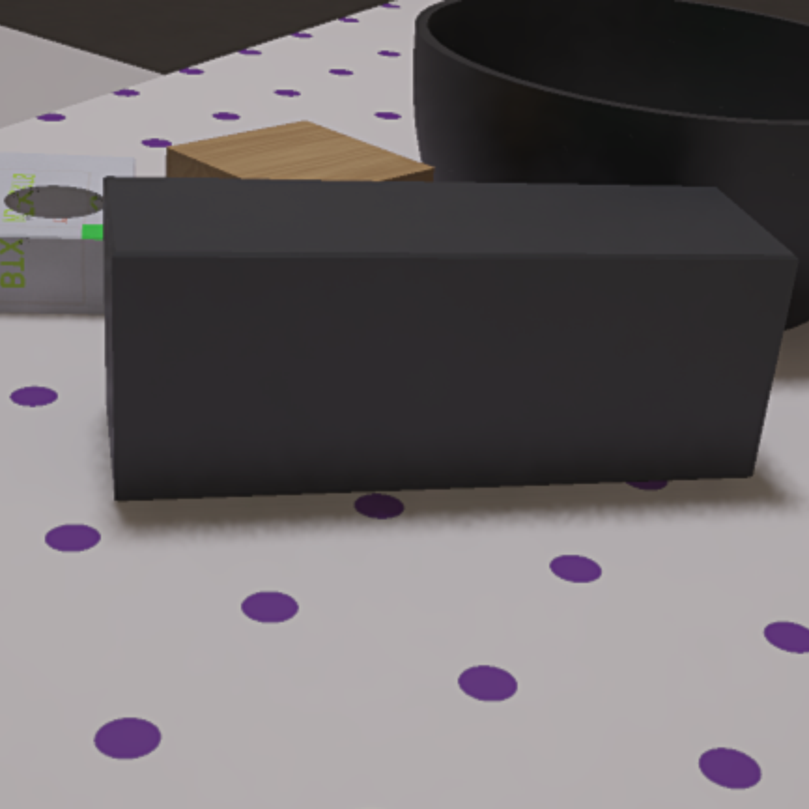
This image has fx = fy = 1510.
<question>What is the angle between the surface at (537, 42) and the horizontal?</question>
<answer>Approximately 85°</answer>
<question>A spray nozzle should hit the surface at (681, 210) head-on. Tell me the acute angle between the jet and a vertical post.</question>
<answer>Approximately 0°</answer>
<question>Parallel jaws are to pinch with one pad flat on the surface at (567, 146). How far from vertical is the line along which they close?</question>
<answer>Approximately 86°</answer>
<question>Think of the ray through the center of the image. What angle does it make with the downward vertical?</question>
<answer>Approximately 64°</answer>
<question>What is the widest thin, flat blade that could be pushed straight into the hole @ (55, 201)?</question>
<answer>Approximately 2.5 centimetres</answer>
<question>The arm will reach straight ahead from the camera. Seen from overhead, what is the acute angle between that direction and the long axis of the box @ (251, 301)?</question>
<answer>Approximately 76°</answer>
